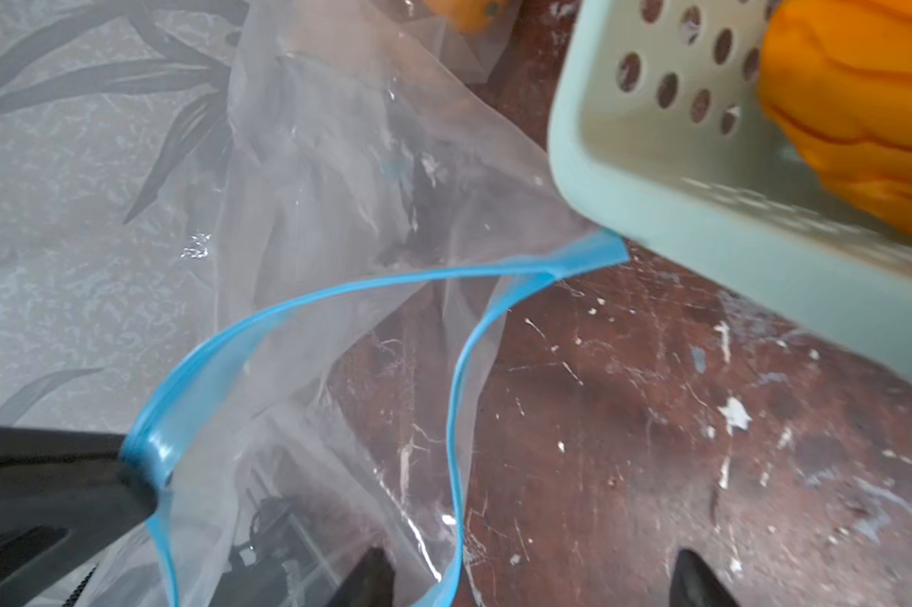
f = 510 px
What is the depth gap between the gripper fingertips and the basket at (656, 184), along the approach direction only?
About 34 millimetres

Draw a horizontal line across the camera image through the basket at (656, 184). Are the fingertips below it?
Yes

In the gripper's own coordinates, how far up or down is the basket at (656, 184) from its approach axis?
58 millimetres up

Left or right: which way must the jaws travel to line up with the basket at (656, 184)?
Right

